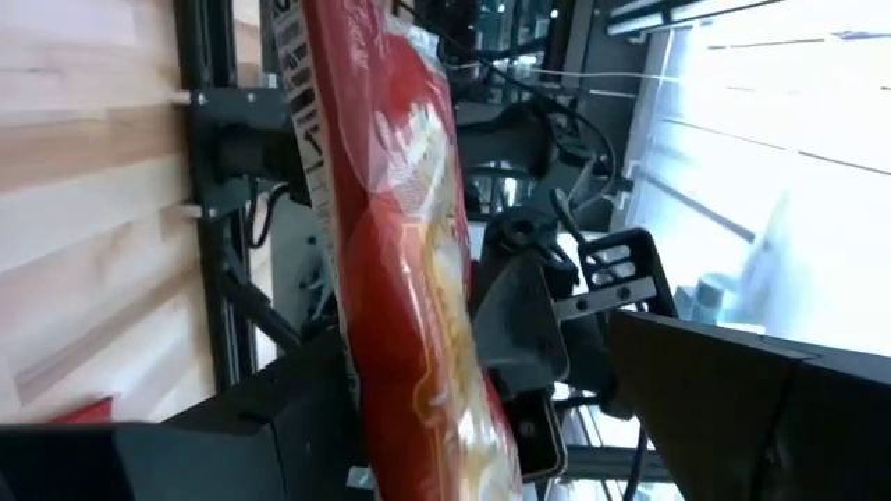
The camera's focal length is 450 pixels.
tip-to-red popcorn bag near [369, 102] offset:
2.3 cm to the left, then 5.4 cm up, then 1.7 cm back.
